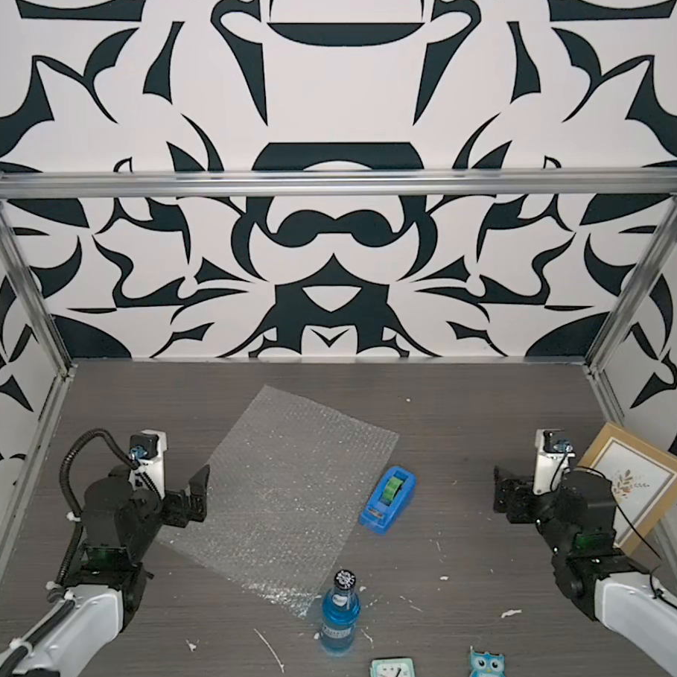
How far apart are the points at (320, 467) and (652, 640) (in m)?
0.600
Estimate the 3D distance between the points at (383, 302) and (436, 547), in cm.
50.6
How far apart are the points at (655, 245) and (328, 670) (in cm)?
93.8
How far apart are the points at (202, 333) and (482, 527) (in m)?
0.691
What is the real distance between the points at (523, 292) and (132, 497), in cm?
88.0
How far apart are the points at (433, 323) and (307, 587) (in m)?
0.620
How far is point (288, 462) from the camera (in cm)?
105.8
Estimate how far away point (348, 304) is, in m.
1.160
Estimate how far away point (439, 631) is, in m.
0.877
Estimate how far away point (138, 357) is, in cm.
126.8
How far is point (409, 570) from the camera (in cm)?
93.0
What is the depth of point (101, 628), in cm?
58.6
